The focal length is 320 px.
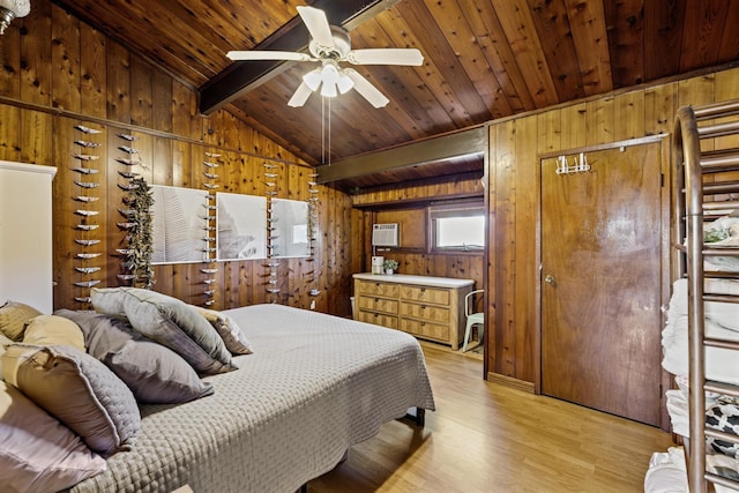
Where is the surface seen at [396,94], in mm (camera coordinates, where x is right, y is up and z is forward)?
(260, 1462, 3100)

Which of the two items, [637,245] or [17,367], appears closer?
[17,367]

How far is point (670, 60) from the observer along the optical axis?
7.09 ft

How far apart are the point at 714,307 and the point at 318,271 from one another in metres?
4.47

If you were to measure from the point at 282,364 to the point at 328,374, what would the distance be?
26cm

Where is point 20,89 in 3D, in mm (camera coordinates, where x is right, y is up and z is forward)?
(-2939, 1321, 2719)

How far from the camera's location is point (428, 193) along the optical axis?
464 centimetres

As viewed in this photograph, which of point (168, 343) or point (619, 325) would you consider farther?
point (619, 325)

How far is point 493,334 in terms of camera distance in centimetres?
312

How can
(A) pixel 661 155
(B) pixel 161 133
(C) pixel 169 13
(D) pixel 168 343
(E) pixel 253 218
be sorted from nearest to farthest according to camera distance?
1. (D) pixel 168 343
2. (A) pixel 661 155
3. (C) pixel 169 13
4. (B) pixel 161 133
5. (E) pixel 253 218

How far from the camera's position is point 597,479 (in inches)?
70.8

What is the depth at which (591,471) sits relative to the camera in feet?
6.12

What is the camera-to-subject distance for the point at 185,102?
12.1ft

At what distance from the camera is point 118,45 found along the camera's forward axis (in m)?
3.23

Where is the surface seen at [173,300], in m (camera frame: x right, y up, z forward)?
(-0.92, -0.26, 1.52)

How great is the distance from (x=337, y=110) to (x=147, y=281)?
8.80ft

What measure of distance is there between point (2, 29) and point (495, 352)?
4.08 meters

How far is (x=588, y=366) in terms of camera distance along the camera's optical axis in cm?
260

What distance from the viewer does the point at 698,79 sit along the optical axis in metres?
2.17

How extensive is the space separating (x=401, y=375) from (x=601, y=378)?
171cm

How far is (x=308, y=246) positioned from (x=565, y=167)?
3.42 m

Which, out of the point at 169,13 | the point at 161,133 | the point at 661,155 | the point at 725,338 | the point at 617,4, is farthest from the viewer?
the point at 161,133

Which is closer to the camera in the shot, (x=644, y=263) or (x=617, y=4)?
(x=617, y=4)
